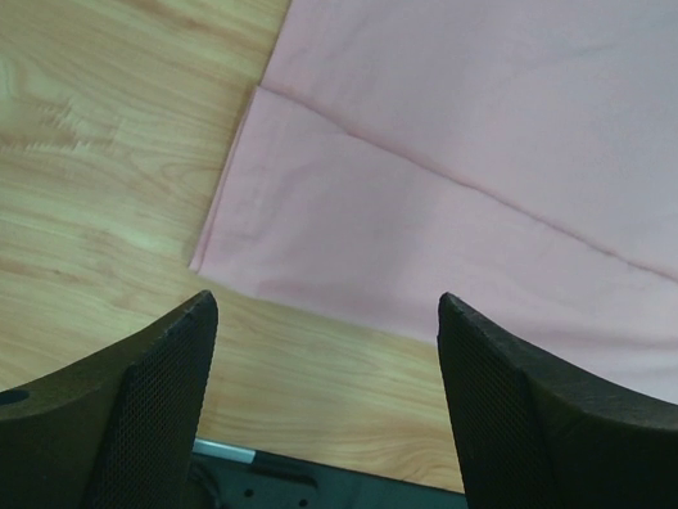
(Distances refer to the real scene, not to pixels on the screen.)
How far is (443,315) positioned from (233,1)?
9.13 inches

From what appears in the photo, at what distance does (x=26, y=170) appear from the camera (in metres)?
0.28

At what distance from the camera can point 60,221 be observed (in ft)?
0.94

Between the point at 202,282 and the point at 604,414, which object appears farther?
the point at 202,282

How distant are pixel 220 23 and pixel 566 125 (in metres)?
0.24

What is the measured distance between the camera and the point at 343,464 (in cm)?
37.1

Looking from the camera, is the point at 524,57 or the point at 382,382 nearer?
the point at 524,57

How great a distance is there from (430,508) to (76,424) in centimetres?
38.7

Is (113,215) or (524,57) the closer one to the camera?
(113,215)

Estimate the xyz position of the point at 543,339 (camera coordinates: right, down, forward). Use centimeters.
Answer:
(15.4, 6.4, 38.1)

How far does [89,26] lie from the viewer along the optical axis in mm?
266

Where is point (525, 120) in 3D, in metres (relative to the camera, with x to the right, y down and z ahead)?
(0.125, -0.090, 0.335)

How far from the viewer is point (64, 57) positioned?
0.877ft

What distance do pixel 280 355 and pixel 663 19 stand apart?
347 mm

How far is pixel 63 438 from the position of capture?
0.06 metres

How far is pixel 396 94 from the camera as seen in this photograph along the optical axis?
31.2 cm

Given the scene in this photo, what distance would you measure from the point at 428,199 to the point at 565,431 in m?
0.27

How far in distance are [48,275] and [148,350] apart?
9.43 inches

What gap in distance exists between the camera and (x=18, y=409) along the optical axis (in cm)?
6.5

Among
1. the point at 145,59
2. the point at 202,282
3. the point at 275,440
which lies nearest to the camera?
the point at 145,59

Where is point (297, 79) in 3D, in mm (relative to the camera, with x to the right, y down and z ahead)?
(-25, -105, 297)

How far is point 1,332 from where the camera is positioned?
296 mm

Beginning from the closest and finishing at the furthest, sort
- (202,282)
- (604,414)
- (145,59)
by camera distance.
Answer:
(604,414)
(145,59)
(202,282)
